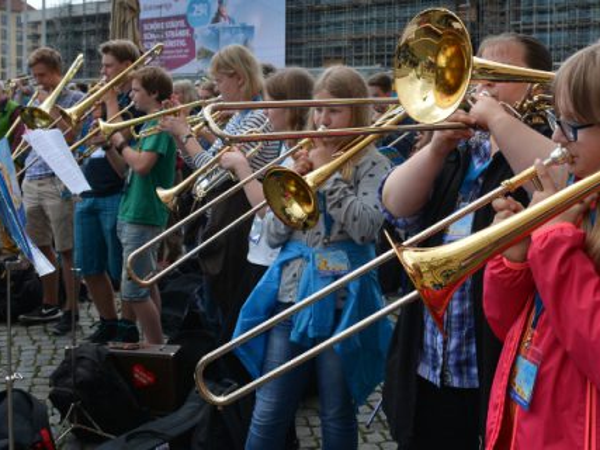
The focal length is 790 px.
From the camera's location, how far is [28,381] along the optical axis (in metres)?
4.94

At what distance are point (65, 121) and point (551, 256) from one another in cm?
434

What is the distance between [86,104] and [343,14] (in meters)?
49.5

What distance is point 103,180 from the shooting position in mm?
5245

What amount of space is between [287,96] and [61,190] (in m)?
3.09

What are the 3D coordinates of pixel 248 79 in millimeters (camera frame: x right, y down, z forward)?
(-284, -800, 4392)

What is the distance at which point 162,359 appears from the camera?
4110mm

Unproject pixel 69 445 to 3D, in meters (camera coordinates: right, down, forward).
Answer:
(-1.13, 1.08, 3.98)

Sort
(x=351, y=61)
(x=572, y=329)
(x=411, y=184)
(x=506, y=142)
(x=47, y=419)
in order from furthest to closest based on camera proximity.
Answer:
(x=351, y=61), (x=47, y=419), (x=411, y=184), (x=506, y=142), (x=572, y=329)

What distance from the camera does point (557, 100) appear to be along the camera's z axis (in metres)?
1.67

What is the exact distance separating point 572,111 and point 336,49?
5259cm

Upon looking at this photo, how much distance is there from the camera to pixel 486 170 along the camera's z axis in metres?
2.29

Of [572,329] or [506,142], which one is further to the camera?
[506,142]

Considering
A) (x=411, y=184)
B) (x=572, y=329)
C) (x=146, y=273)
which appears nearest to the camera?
(x=572, y=329)

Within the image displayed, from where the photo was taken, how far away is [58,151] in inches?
151

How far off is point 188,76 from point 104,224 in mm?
36927

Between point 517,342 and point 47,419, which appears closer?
point 517,342

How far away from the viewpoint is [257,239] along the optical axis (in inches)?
141

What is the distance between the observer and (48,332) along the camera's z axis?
6.08 metres

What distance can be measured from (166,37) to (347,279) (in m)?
44.7

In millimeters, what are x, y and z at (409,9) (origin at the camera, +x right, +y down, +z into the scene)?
(6937, -13657, 49868)

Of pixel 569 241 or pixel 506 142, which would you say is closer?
pixel 569 241

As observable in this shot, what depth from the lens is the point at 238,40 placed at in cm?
4266
